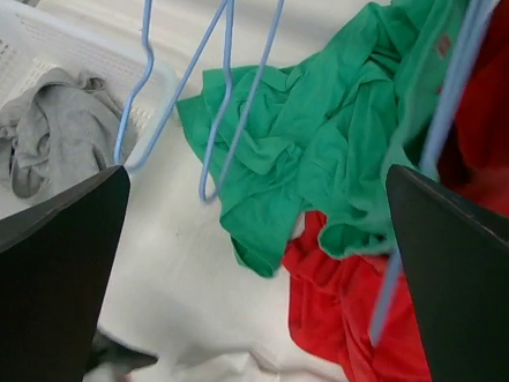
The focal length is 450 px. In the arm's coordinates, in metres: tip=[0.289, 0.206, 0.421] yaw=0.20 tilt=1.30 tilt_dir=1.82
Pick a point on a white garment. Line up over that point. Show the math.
White garment: at (237, 373)
Going straight down, the gripper lands at: (323, 277)
Error right in the image ≈ -0.104 m
Error up in the image ≈ -0.096 m
Image right, in the arm's axes = (cos(yaw), sin(yaw)) = (cos(0.20), sin(0.20)) = (0.980, 0.199)
Image up, in the arm's axes = (-sin(yaw), cos(yaw)) = (-0.199, 0.980)
Move = error right · image right + error up · image up = -0.104 · (0.980, 0.199) + (-0.096) · (-0.199, 0.980) = (-0.083, -0.115) m
New position = tip + move = (0.289, 0.206) + (-0.083, -0.115) = (0.206, 0.091) m
Length of the move = √((-0.083)² + (-0.115)²) = 0.142 m
Lined up to begin with (within 0.02 m)? 0.142 ≥ 0.02, so no
